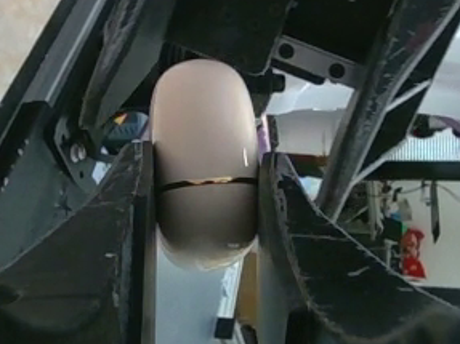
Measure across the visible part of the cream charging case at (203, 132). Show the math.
Actual size ~ 4.3 cm
Edge pixels: (197, 59), (216, 268)
Size in pixels = sqrt((216 - 197)**2 + (268 - 59)**2) = 210 px
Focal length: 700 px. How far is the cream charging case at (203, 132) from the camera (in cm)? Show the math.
Distance = focal length * actual size / size in pixels = 700 * 4.3 / 210 = 14.3 cm
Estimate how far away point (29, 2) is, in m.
0.483
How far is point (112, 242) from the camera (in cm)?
9.2
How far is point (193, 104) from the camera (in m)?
0.140
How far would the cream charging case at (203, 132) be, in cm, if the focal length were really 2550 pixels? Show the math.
Distance = focal length * actual size / size in pixels = 2550 * 4.3 / 210 = 52.2 cm
